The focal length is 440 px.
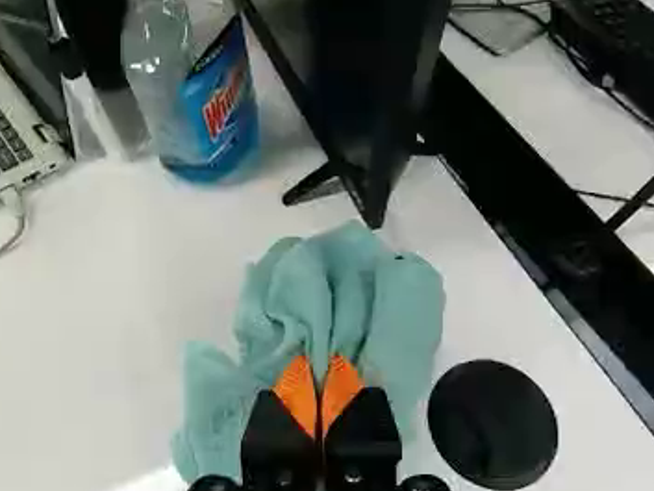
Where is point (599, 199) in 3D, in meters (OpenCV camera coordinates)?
(0.246, -0.040, 0.413)

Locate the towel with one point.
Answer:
(334, 291)

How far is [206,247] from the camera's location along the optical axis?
15.14 inches

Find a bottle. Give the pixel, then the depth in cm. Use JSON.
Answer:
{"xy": [150, 13], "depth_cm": 31.4}

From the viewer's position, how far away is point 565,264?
1.275 ft

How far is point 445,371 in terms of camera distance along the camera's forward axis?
32.5cm

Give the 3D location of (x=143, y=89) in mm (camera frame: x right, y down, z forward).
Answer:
(-136, -114, 341)

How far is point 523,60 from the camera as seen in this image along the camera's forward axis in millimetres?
518

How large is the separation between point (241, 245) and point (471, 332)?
0.667 ft

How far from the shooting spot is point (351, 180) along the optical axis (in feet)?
1.140

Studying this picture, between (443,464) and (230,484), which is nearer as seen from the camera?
(230,484)

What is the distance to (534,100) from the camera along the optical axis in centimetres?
48.4

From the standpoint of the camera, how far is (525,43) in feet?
1.748

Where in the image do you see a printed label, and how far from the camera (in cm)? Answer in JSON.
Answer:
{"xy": [219, 100], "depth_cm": 36.9}

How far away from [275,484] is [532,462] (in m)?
0.244

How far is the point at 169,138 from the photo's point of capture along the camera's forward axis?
0.376 m

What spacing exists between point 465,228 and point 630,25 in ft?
1.059

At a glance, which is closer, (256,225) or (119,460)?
(119,460)

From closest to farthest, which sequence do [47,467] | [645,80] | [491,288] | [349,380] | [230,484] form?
[230,484] < [349,380] < [47,467] < [491,288] < [645,80]

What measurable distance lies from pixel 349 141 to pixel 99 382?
0.835ft
